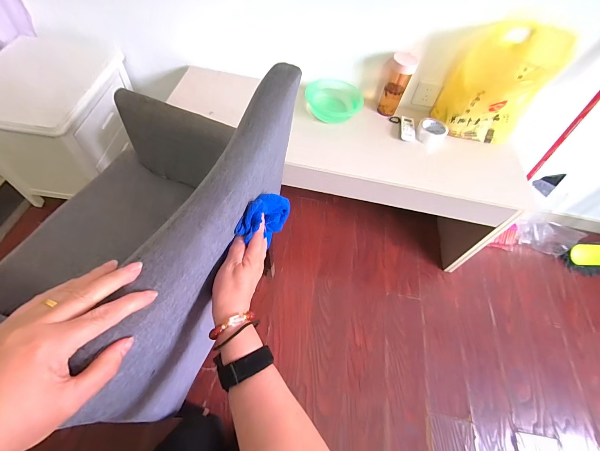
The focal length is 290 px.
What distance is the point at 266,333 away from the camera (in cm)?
110.9

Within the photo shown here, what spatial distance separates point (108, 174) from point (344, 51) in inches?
47.64

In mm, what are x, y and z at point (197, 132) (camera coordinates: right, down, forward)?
(-245, -223, 708)

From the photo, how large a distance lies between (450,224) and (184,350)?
123.8 cm

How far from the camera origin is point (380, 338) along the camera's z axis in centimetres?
114.9

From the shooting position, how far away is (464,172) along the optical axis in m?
1.157

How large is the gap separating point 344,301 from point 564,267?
3.649 feet

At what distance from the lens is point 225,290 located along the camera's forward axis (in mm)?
348

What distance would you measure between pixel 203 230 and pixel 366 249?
3.687 feet

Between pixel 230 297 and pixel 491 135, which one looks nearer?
pixel 230 297

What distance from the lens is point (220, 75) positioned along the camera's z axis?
119.1cm

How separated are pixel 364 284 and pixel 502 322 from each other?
0.586 metres

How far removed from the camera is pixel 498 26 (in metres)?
0.853

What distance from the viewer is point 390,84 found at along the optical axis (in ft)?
3.470

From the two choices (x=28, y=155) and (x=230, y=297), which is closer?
(x=230, y=297)

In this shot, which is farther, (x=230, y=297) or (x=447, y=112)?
(x=447, y=112)

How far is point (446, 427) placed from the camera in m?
1.018

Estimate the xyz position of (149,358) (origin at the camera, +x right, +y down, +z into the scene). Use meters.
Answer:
(-0.167, 0.147, 0.328)

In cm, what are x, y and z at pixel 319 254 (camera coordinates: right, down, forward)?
(8.4, 13.0, 130.6)

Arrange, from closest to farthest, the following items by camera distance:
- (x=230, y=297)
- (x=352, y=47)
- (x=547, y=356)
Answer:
(x=230, y=297)
(x=547, y=356)
(x=352, y=47)

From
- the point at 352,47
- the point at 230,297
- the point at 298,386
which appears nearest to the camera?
the point at 230,297

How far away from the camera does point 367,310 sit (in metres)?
1.198

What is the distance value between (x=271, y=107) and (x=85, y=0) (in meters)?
1.424
